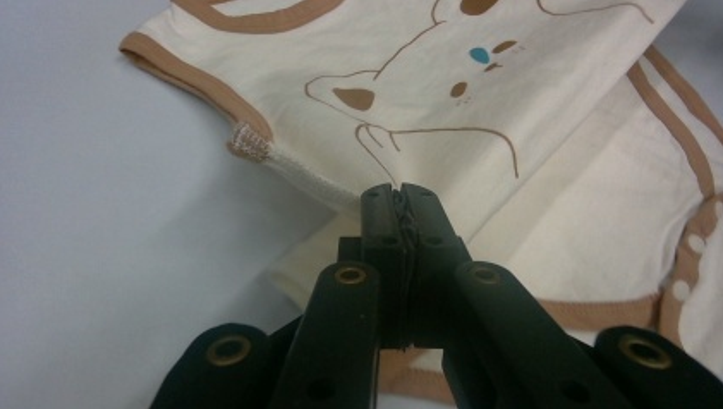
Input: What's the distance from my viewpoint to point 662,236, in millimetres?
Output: Approximately 178 mm.
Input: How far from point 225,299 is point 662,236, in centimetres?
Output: Just about 20.2 cm.
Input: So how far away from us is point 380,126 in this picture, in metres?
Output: I'd say 0.176 m.
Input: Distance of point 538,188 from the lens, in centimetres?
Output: Roughly 18.5 cm.
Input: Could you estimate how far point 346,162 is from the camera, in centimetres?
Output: About 15.3 cm.
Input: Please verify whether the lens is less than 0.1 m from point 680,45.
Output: No
